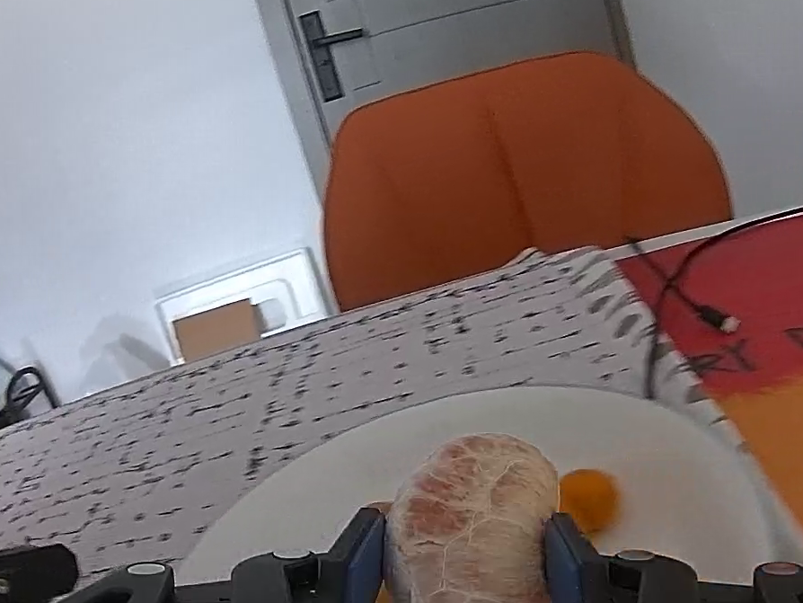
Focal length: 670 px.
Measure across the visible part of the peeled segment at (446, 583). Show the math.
Real size ~ 2.9 cm
Edge pixels: (389, 593), (542, 568)
Apparent size = sqrt((542 - 389)**2 + (593 - 568)**2) = 155 px
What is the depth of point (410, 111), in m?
0.762
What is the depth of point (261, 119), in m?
1.568
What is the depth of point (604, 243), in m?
0.783
